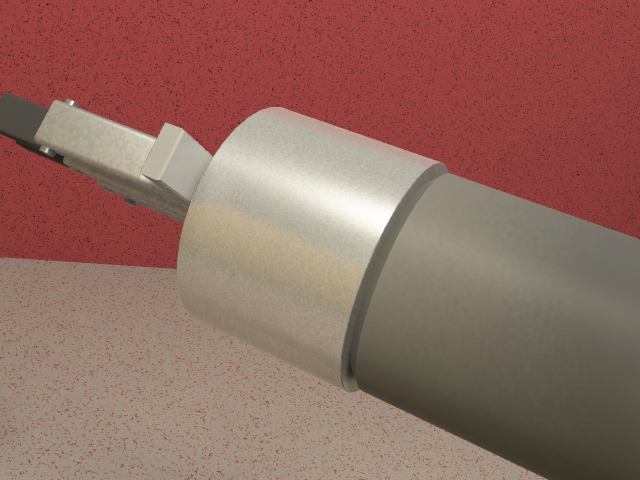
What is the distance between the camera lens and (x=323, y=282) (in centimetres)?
17.9

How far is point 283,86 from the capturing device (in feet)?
8.493

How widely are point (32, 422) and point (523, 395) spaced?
1963mm

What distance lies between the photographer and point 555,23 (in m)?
2.769

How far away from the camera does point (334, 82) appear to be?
2634mm

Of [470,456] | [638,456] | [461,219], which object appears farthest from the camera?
[470,456]

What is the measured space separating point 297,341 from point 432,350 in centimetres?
3.5

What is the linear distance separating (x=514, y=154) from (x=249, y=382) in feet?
4.663

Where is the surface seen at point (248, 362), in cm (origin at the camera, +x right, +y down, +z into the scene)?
(-22.3, 38.2, 237.4)

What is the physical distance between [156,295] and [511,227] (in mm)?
2506

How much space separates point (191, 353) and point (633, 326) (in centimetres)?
226.0

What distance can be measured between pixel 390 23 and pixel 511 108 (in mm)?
614

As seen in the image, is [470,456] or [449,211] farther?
[470,456]

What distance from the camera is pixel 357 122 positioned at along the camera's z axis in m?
2.730

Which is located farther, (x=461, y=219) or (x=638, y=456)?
(x=461, y=219)

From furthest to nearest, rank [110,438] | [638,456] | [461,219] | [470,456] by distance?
1. [470,456]
2. [110,438]
3. [461,219]
4. [638,456]

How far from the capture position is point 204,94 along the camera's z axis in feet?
8.282

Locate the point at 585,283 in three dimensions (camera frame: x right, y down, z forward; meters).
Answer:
(0.057, 0.009, 0.165)

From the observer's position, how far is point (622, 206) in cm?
326.7

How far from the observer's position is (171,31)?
240.0 cm

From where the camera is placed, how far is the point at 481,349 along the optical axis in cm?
16.7

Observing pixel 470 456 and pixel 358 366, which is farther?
pixel 470 456

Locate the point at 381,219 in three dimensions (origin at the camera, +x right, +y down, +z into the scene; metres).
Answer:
(0.014, -0.005, 0.178)
